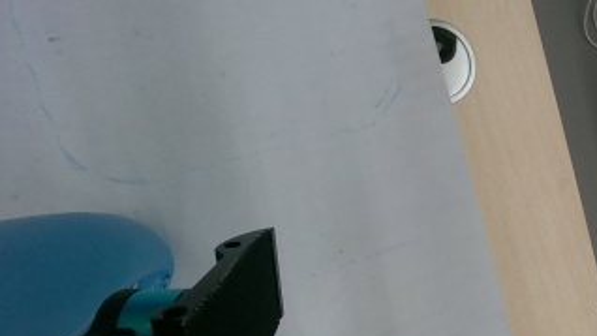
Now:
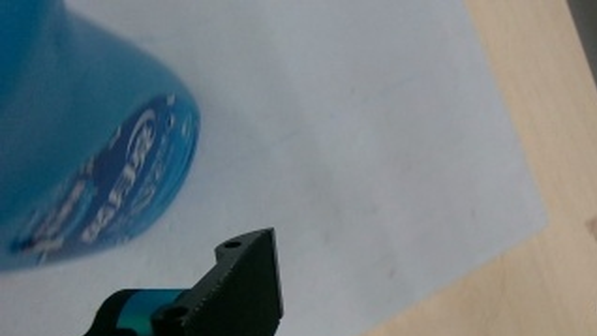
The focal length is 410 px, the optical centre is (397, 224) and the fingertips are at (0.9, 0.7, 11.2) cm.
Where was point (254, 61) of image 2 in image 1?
[244, 214]
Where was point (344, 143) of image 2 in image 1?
[323, 304]
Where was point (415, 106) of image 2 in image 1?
[404, 271]
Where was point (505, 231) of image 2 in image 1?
out of view
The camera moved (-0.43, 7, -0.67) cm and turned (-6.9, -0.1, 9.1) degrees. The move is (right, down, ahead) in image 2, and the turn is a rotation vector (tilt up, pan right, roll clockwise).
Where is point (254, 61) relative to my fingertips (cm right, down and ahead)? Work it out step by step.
Match in image 1: (244, 214)
Lens distortion: small
Without the rotation = (244, 214) rotated by (6.9, 0.1, -9.1) degrees = (240, 189)
Parallax in y = 189 - 61 = 128 px
Pixels from centre = 189 - 224 = -35 px
Depth = (focal length * move down - pixels from centre * move ahead) / parallax = (410 * 7 - (-35) * (-0.67)) / 128 = (2870 - 23.45) / 128 = 2846.55 / 128 = 22.2 cm
Right of the camera = (x - centre x) * depth / focal length = (254 - 397) * 22.2 / 410 = -7.7 cm
Down from the camera = (y - centre y) * depth / focal length = (61 - 224) * 22.2 / 410 = -8.8 cm
Offset = (right, down, depth) - fingertips = (-7.7, -8.8, 22.2) - (0.9, 0.7, 11.2) = (-8.6, -9.5, 11.0) cm
Would closing now pinch that exact spot? no
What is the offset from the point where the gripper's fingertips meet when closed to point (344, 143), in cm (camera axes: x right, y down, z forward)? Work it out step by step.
Match in image 1: (323, 304)
Lens distortion: small
Without the rotation = (323, 304) rotated by (6.9, 0.1, -9.1) degrees = (334, 264)
Parallax in y = 264 - 143 = 121 px
Pixels from centre = 264 - 224 = 40 px
Depth = (focal length * move down - pixels from centre * move ahead) / parallax = (410 * 7 - 40 * (-0.67)) / 121 = (2870 - (-26.8)) / 121 = 2896.8 / 121 = 23.9 cm
Right of the camera = (x - centre x) * depth / focal length = (344 - 397) * 23.9 / 410 = -3.1 cm
Down from the camera = (y - centre y) * depth / focal length = (143 - 224) * 23.9 / 410 = -4.7 cm
Offset = (right, down, depth) - fingertips = (-3.1, -4.7, 23.9) - (0.9, 0.7, 11.2) = (-4.0, -5.4, 12.7) cm
Would closing now pinch that exact spot? no
